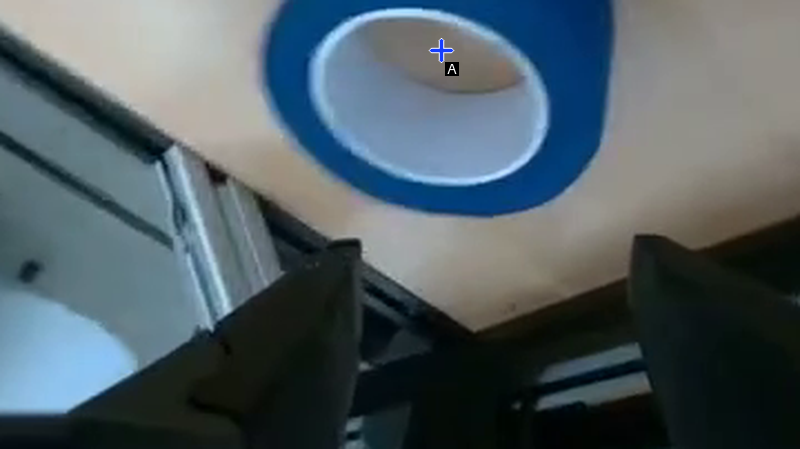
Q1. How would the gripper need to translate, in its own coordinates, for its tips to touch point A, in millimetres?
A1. Should be 7 millimetres to the left, 21 millimetres up and 50 millimetres forward.

